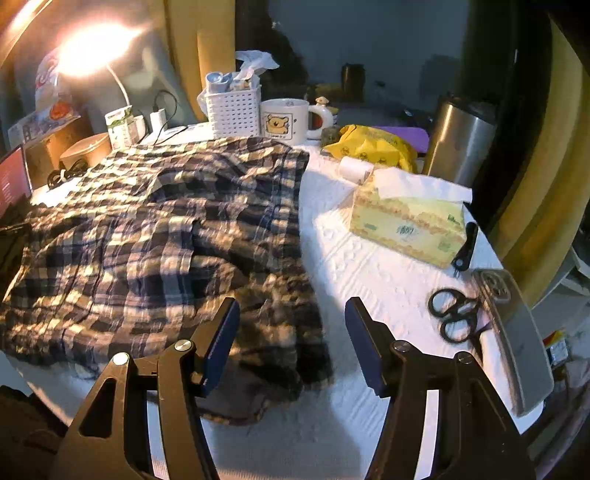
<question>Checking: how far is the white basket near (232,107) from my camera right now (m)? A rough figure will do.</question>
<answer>0.36 metres</answer>
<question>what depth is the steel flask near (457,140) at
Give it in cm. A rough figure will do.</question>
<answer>20 centimetres</answer>
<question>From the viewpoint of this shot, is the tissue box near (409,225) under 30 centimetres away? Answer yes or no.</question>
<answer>yes</answer>
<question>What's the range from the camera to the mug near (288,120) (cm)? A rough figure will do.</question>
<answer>38 centimetres</answer>
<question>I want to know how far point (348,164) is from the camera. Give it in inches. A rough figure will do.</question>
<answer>12 inches</answer>
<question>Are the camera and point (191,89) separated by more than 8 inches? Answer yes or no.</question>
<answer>yes</answer>
